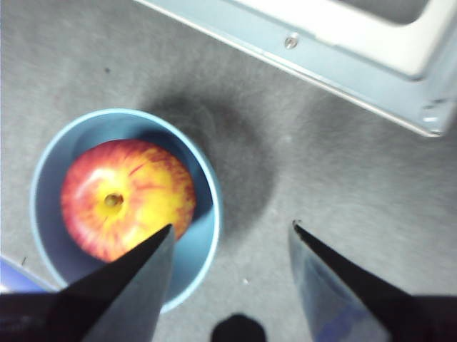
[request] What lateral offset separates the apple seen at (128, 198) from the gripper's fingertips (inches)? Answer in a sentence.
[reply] I need to move sideways to line up with the apple seen at (128, 198), and the move is 2.3 inches left.
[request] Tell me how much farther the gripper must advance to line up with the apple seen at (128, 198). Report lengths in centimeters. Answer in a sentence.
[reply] The forward offset of the apple seen at (128, 198) from the gripper's fingertips along the gripper's pointing direction is 4.3 centimeters.
